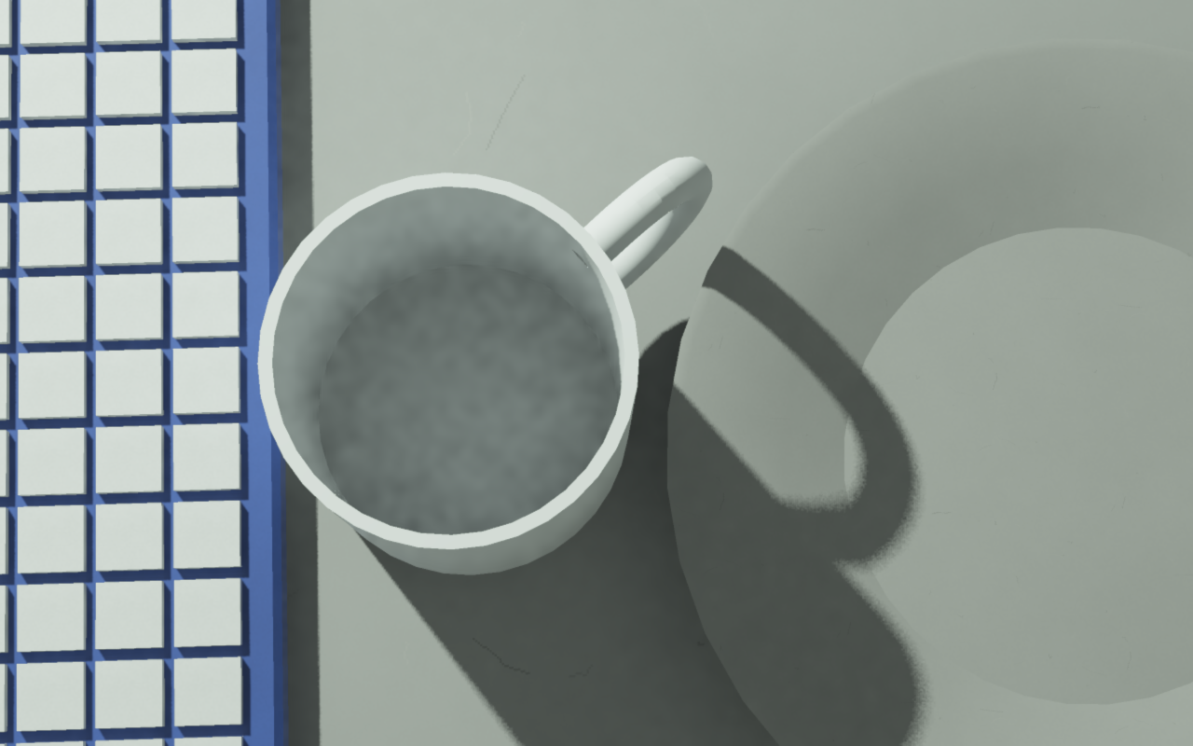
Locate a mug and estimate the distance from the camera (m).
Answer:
[465,360], 0.579 m

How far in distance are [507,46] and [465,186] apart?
109 mm

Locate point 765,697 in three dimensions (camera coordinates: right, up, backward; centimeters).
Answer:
(4.1, -7.8, -55.3)

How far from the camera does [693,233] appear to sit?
589 millimetres

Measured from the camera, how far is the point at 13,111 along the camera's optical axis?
1.895 ft

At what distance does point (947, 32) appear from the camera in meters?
0.597

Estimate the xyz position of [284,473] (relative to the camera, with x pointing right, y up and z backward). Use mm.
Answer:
(-78, -25, -575)

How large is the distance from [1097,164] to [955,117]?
39 mm

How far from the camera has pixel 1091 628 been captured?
22.46 inches

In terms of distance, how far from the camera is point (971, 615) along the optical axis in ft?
1.873

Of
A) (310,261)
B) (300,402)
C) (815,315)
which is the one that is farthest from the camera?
(815,315)

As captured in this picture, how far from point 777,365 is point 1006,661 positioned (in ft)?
0.304

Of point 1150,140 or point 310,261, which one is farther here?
point 1150,140

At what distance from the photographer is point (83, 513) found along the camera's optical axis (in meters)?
0.560

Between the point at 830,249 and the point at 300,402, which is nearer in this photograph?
the point at 300,402

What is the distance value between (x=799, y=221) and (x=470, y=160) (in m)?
0.087

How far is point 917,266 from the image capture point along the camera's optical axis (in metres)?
0.582

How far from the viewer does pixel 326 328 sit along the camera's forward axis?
0.557 m
